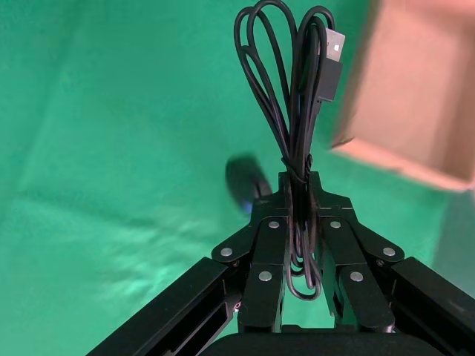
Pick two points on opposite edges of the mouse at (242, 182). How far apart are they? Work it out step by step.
Actual span ≈ 4.6 cm
Opposite edges: (227, 190), (264, 173)
Apparent span = √((264 − 227)² + (190 − 173)²) = 41 px
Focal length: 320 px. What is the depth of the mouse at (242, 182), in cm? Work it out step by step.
Distance from the camera = focal length × actual span / apparent span = 320 × 4.6 / 41 = 35.9 cm
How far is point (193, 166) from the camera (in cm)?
34.8
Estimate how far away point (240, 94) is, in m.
0.359
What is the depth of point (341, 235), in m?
0.108
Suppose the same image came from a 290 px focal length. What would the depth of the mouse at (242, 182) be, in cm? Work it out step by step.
Distance from the camera = focal length × actual span / apparent span = 290 × 4.6 / 41 = 32.5 cm
